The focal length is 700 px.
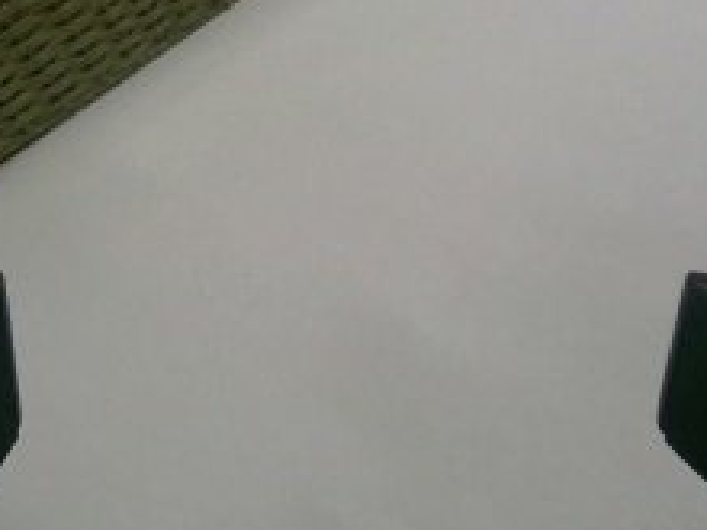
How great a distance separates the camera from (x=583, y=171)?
0.980 ft

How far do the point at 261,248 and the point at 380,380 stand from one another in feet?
0.292

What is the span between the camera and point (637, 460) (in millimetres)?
221

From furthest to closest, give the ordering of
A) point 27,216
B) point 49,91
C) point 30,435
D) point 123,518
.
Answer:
point 49,91 > point 27,216 > point 30,435 > point 123,518

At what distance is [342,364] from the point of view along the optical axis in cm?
26.4

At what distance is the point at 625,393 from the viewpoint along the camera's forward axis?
236 mm

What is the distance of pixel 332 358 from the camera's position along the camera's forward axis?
26.7 cm

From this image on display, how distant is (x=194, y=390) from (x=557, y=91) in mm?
211

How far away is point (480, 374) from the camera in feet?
0.821

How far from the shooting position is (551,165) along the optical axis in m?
0.305

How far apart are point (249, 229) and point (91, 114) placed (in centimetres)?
16.0

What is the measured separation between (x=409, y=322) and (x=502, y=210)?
0.212 feet

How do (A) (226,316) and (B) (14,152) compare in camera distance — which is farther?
(B) (14,152)

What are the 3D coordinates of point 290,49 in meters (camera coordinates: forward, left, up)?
(0.405, 0.037, 0.125)

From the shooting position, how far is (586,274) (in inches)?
10.53

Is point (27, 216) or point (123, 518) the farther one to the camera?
point (27, 216)

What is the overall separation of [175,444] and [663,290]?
18.4cm

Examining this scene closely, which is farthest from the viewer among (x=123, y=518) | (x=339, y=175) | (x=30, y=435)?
(x=339, y=175)

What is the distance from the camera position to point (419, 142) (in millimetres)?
331

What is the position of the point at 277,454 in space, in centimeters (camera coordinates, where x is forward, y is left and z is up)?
(24.6, 2.7, -6.7)

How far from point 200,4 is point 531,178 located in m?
0.252

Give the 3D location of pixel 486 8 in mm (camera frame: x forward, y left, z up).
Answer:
(387, -70, 138)

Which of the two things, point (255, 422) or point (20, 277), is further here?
point (20, 277)
